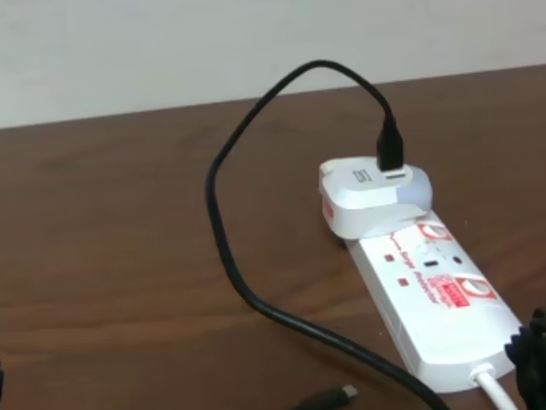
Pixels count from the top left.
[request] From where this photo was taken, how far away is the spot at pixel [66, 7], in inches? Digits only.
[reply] 20.8
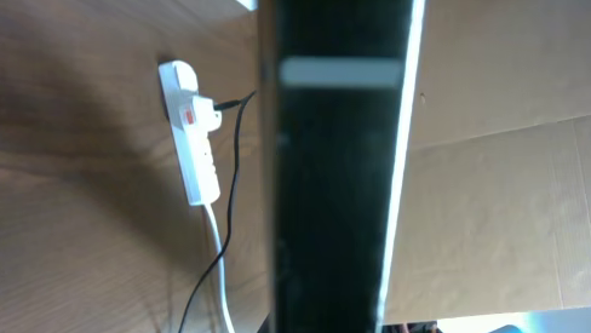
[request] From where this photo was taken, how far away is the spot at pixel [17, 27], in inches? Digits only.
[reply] 14.5
